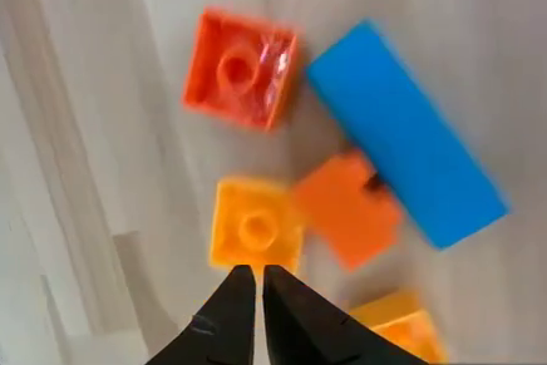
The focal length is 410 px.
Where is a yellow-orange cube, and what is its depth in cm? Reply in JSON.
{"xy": [255, 230], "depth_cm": 14.4}
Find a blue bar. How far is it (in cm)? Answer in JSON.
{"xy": [407, 136], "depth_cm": 12.7}
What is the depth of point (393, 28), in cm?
13.5
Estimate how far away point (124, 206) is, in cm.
18.1
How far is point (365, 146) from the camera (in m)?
0.13
